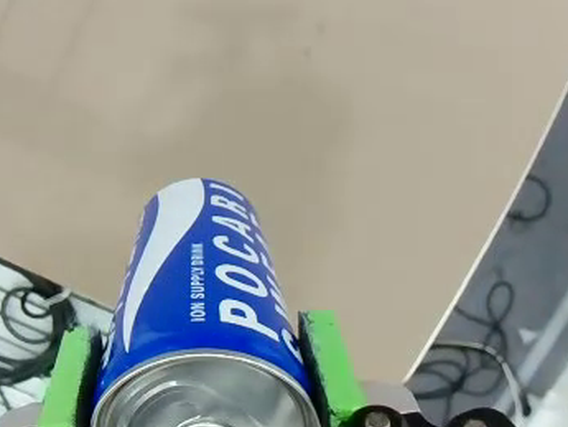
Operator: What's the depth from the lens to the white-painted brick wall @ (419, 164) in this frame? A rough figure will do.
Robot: White-painted brick wall not visible.
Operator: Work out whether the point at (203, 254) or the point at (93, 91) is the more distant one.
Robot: The point at (93, 91).
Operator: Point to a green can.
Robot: Not in view.
